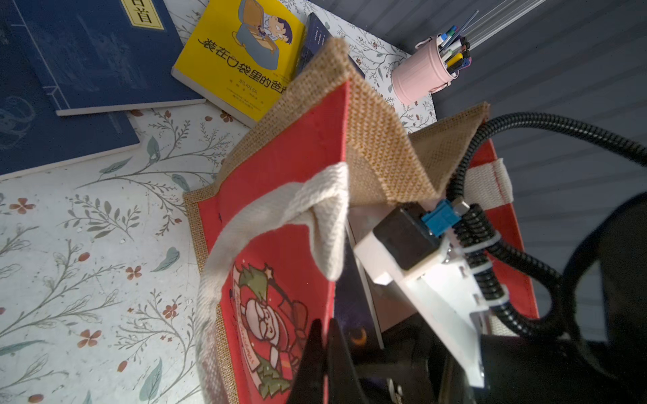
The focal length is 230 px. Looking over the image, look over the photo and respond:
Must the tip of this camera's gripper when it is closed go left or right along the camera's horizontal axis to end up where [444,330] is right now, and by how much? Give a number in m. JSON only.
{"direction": "right", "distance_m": 0.062}

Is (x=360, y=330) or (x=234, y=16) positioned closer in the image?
(x=360, y=330)

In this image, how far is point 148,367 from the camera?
212 millimetres

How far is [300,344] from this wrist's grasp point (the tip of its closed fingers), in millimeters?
25

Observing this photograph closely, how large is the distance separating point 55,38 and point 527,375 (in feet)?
1.300

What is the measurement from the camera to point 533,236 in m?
0.535

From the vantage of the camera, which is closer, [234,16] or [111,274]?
[111,274]

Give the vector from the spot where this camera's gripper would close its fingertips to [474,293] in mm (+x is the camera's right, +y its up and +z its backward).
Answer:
(79, 6, -23)

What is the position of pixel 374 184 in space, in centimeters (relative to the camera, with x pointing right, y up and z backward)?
(2.5, 0.8, -11.0)

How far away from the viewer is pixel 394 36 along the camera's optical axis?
0.566 metres

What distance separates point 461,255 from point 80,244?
29.7cm

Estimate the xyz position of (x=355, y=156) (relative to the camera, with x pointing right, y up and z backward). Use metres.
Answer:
(0.014, 0.018, -0.098)

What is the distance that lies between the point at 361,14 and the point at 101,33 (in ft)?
1.524

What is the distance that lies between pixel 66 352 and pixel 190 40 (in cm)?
30.8

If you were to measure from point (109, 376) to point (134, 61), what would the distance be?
0.279 metres

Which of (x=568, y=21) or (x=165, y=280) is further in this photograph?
(x=568, y=21)

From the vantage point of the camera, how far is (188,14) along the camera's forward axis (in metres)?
0.288

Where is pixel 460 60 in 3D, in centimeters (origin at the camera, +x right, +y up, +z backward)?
(27.8, 26.9, -45.9)

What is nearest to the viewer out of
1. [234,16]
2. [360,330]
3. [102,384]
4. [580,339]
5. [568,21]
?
[580,339]

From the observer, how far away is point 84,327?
19.2cm

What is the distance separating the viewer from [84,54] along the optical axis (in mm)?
206

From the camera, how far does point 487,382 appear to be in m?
0.108

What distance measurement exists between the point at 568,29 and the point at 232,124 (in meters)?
0.698

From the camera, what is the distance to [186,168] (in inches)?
10.18

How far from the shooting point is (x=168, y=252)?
236 millimetres

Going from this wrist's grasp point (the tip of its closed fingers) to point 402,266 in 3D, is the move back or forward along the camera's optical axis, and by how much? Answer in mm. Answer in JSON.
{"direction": "forward", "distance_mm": 20}

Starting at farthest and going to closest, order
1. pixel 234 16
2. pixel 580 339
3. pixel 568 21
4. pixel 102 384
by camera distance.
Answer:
pixel 568 21 → pixel 234 16 → pixel 102 384 → pixel 580 339
